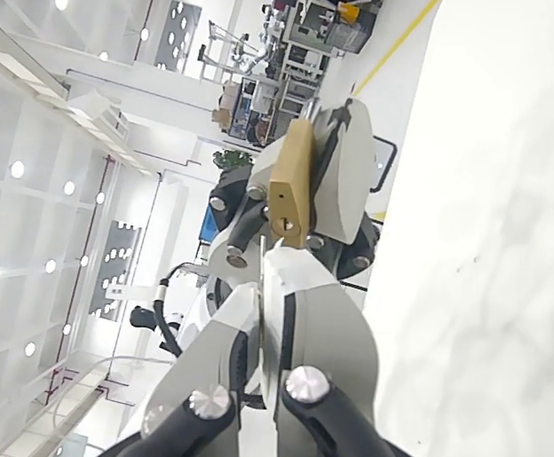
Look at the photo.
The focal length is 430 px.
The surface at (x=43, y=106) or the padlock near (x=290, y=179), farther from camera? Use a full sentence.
Of the surface at (x=43, y=106) and the padlock near (x=290, y=179), the one farther from the camera is the surface at (x=43, y=106).
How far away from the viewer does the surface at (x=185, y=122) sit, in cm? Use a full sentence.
Along the camera's viewing axis, the surface at (x=185, y=122) is 510.4 cm out.
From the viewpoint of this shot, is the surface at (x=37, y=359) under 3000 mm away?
No.
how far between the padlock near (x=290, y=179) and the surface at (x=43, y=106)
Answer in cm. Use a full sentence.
In the real scene, the padlock near (x=290, y=179) and the surface at (x=43, y=106) are separated by 557.3 cm, point to point.
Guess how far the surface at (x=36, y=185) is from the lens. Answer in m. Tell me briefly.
The surface at (x=36, y=185) is at a depth of 4.963 m.
